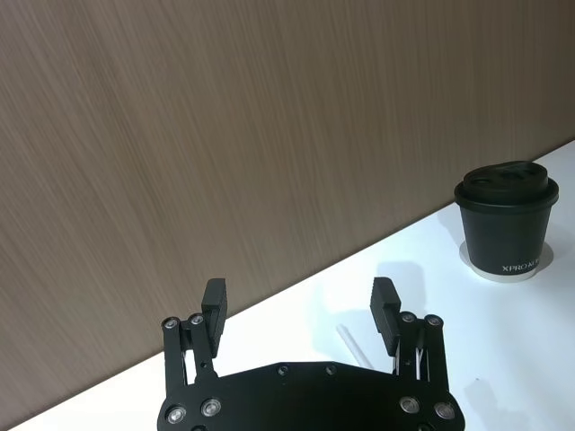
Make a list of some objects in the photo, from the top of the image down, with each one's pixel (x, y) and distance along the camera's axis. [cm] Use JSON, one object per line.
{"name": "black paper cup", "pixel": [505, 207], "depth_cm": 31.4}
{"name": "white stick", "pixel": [342, 330], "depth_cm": 36.6}

